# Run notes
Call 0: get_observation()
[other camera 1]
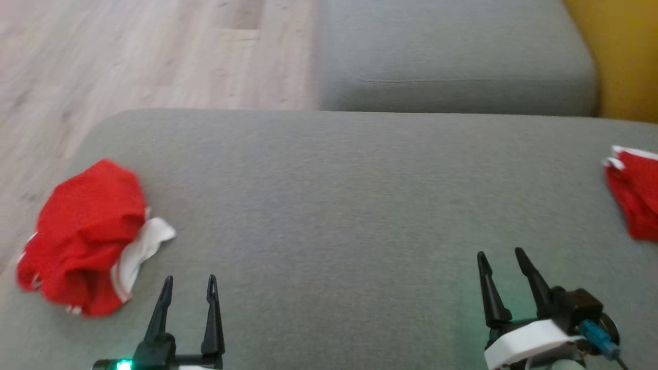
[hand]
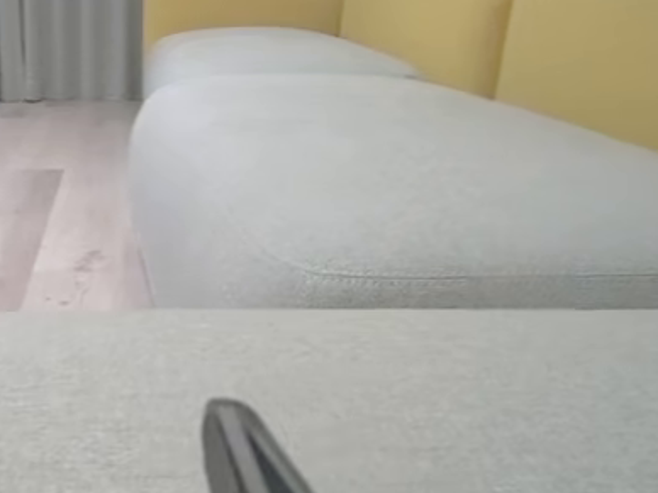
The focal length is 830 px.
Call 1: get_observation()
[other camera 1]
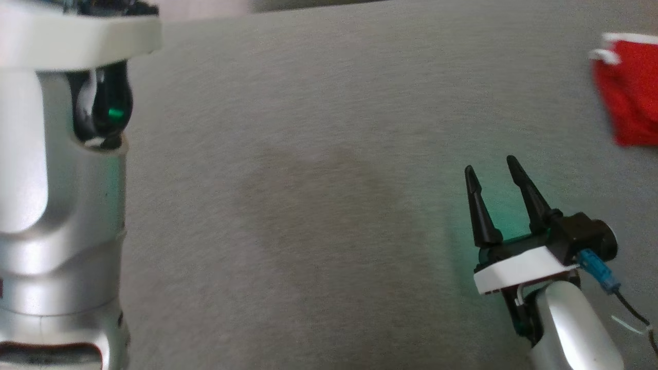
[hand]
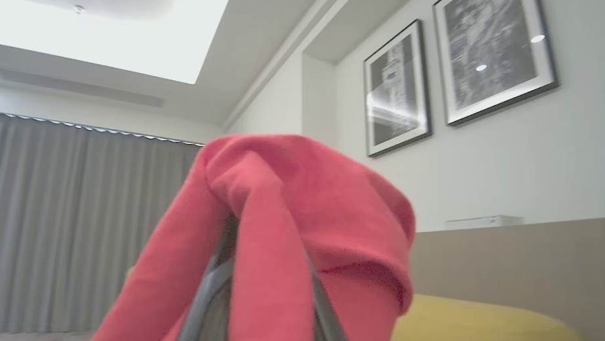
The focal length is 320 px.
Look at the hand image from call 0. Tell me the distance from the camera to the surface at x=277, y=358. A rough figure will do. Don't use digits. four hundred seven millimetres
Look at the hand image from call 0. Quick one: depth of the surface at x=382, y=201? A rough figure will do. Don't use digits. seven hundred ninety-two millimetres
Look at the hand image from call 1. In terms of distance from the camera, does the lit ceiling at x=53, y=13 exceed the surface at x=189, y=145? no
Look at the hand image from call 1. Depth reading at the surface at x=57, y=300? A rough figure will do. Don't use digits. two thousand six hundred twenty-seven millimetres
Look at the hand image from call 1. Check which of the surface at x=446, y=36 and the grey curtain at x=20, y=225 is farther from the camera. the grey curtain at x=20, y=225
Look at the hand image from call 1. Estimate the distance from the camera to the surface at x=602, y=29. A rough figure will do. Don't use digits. one thousand seventy-seven millimetres
